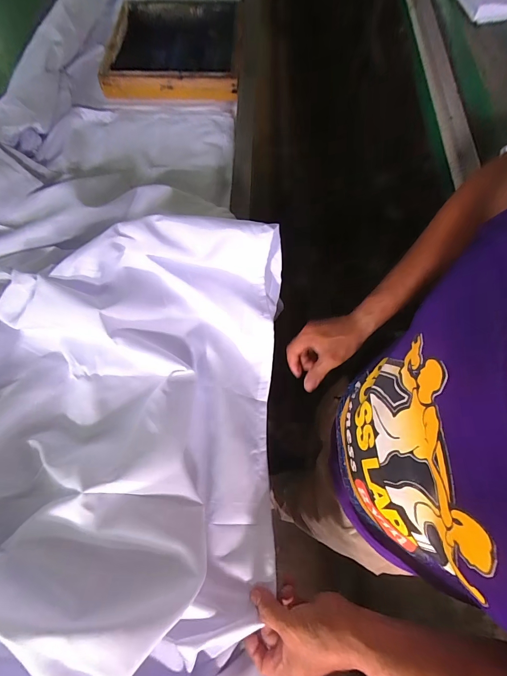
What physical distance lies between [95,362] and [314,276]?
155.8cm

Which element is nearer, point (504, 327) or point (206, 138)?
point (504, 327)

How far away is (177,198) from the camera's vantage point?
63.2 cm

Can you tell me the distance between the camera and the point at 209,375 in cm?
48.9

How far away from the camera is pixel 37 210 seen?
23.82 inches

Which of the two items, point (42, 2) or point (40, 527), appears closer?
point (40, 527)

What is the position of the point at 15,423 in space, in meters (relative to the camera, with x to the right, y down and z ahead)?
(-0.351, 0.127, 0.455)

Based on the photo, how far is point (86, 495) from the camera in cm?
35.3

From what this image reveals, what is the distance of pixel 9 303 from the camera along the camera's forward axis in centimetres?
48.7

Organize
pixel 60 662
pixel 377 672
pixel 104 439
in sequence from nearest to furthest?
pixel 60 662 → pixel 377 672 → pixel 104 439

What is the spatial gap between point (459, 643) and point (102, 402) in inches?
20.21

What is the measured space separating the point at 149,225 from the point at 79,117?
1.619 feet

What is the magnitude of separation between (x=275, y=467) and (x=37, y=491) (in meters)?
0.894

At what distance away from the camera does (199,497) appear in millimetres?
413

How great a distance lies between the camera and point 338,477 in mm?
532

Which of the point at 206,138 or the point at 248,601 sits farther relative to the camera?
the point at 206,138

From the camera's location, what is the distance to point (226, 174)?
0.704m

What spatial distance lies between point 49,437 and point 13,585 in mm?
182

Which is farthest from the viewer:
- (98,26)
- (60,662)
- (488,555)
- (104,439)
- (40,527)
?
(98,26)

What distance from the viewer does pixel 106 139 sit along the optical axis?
0.734 meters

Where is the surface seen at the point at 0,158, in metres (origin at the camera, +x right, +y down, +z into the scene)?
(-0.476, -0.334, 0.613)

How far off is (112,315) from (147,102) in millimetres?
603

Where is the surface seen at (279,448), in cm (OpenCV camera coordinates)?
(10.1, 43.0, 120.6)
